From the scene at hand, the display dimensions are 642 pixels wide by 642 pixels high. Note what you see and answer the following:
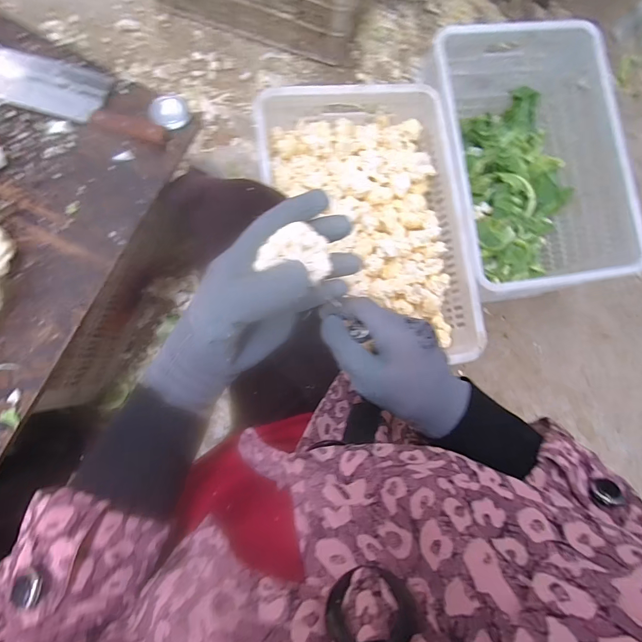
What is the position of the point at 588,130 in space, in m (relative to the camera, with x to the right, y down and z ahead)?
(0.611, -0.435, 0.843)

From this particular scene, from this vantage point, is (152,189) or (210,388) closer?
(210,388)

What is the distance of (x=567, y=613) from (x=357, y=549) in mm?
99

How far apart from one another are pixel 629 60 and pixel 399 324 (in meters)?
1.491

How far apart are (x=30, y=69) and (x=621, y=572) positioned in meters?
0.952

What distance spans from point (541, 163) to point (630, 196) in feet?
0.788

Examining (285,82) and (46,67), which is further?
(285,82)

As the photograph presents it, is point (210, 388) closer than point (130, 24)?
Yes

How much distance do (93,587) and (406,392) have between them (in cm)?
26.5

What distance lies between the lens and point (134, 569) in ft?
0.918

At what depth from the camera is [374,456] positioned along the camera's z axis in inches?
10.45

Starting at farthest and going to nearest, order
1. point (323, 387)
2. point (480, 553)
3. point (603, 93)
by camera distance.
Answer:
point (603, 93) → point (323, 387) → point (480, 553)

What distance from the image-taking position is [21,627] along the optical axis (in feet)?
0.790

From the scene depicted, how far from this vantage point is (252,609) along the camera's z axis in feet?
0.589

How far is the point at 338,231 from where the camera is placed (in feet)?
0.976

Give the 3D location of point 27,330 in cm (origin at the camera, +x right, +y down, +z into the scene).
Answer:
(-45.2, 1.4, 57.6)

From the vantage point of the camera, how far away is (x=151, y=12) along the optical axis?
39.14 inches

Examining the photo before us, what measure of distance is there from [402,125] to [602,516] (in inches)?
29.35

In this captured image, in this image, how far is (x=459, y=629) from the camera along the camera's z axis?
173 millimetres

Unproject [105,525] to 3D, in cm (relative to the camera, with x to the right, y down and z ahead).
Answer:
(-15.3, 14.5, 26.8)

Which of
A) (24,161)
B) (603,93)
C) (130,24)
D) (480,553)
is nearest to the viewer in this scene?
(480,553)

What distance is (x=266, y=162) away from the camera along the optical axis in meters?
0.653

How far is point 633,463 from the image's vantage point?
101.8 centimetres
